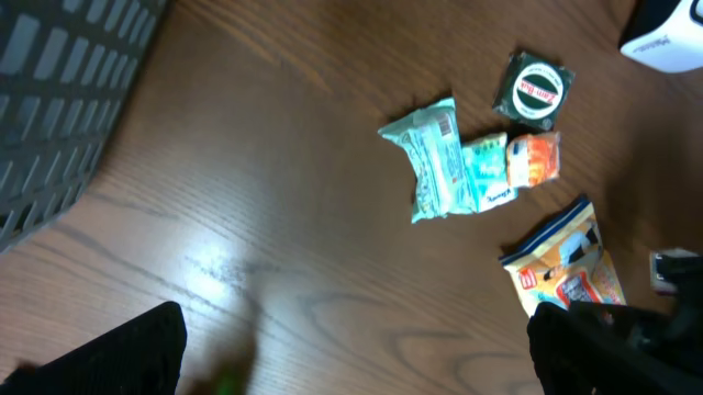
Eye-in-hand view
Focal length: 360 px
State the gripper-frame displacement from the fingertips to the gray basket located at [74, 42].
left by 15.8 centimeters, then up by 6.4 centimeters, then forward by 14.8 centimeters

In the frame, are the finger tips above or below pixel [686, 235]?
below

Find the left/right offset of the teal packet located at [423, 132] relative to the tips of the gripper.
right by 6.8 centimeters

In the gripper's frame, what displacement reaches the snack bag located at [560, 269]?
right by 24.7 centimeters, then down by 19.0 centimeters, then forward by 27.2 centimeters

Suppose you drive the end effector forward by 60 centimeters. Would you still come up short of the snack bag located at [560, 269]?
no

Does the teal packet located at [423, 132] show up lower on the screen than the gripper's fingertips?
no

